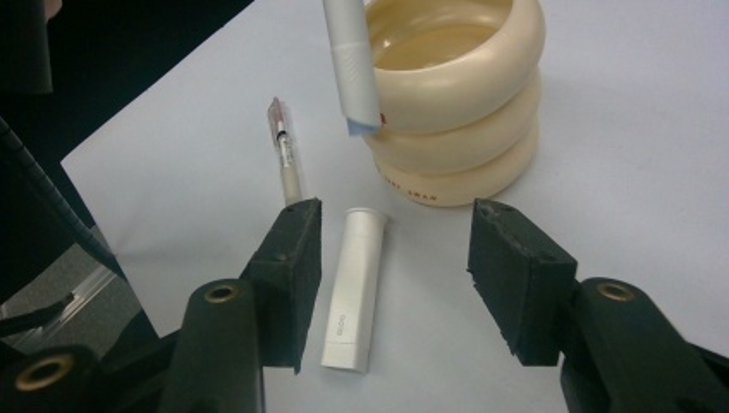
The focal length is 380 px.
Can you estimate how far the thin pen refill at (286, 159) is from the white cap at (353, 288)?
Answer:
13.4 centimetres.
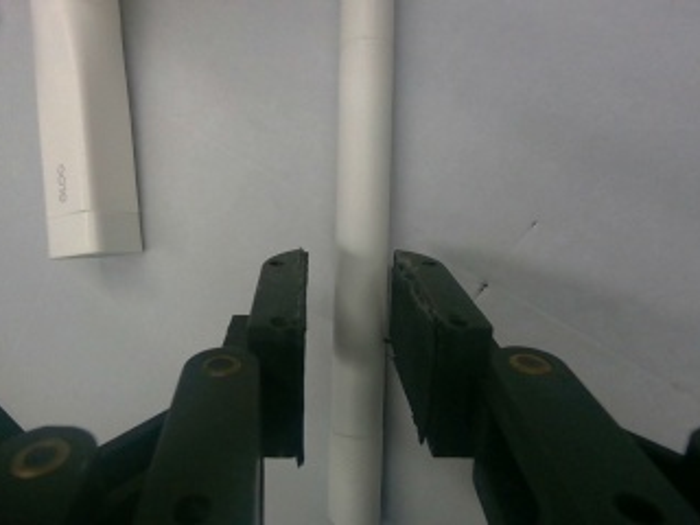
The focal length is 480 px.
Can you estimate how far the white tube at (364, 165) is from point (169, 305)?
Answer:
7.1 centimetres.
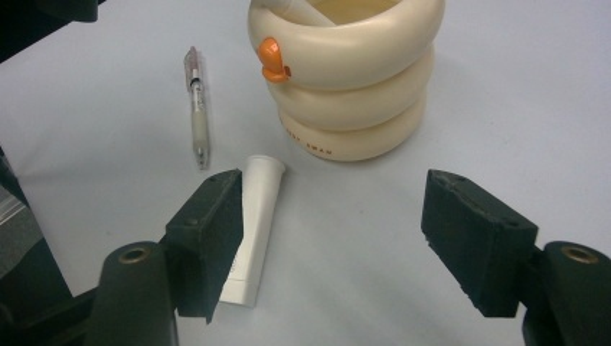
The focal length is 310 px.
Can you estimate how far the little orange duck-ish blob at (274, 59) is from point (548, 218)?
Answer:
17.1 centimetres.
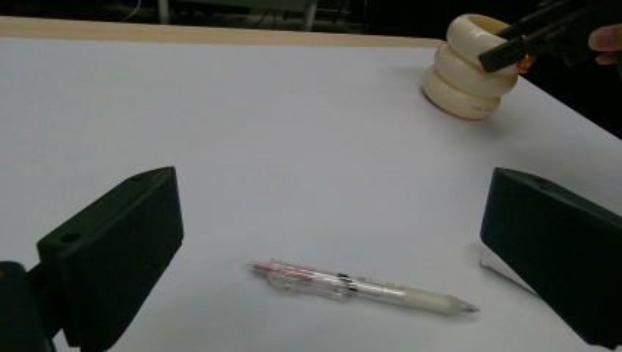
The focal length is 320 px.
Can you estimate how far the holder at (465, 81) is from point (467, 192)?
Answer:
15.0 centimetres.
